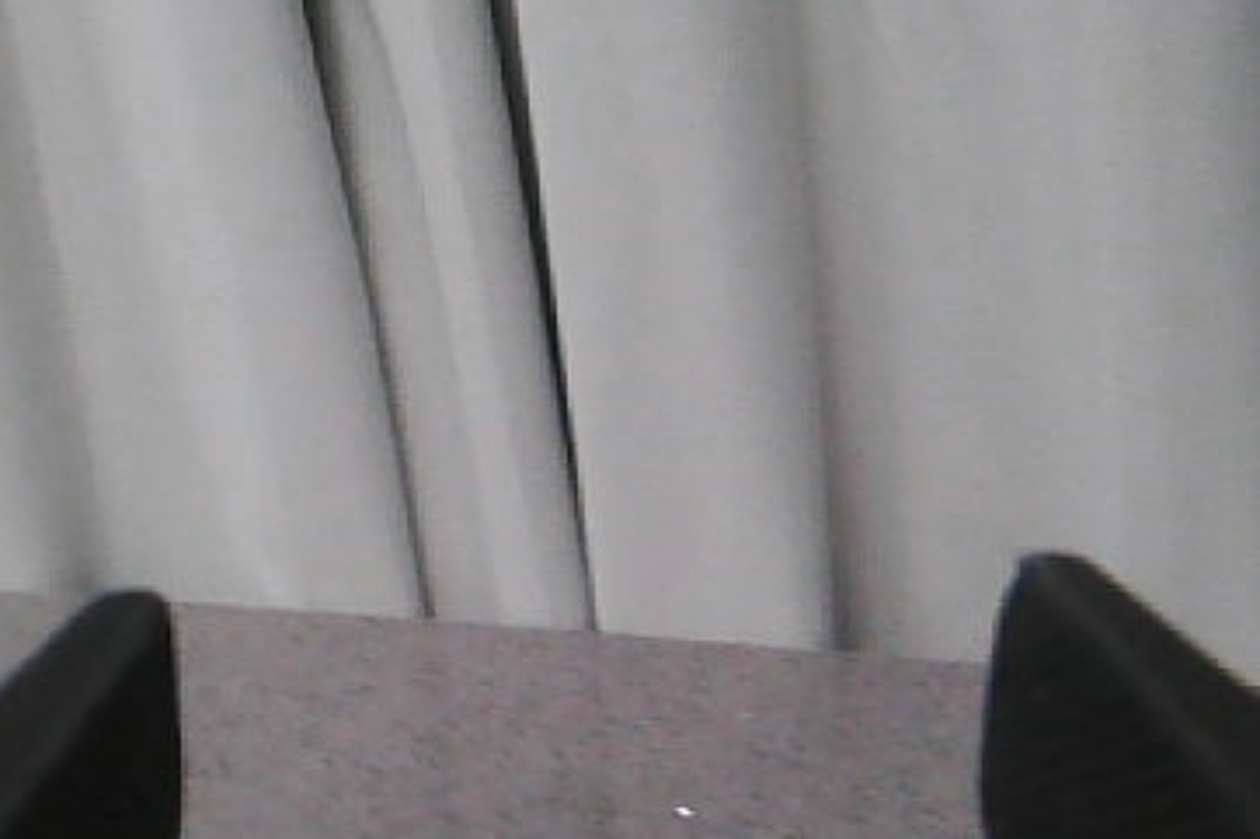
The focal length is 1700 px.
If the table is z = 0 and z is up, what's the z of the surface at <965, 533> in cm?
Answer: 3.5cm
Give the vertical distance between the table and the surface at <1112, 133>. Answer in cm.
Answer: 19.5cm
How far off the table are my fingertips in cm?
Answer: 26.2cm
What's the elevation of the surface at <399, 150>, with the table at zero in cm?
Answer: 19.4cm
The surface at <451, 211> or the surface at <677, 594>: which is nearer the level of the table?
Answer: the surface at <677, 594>
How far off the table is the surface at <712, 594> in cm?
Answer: 1.9cm
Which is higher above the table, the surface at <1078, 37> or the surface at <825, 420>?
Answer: the surface at <1078, 37>
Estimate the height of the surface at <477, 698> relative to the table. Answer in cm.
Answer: 0.0cm
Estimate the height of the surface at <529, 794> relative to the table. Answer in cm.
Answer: 0.0cm
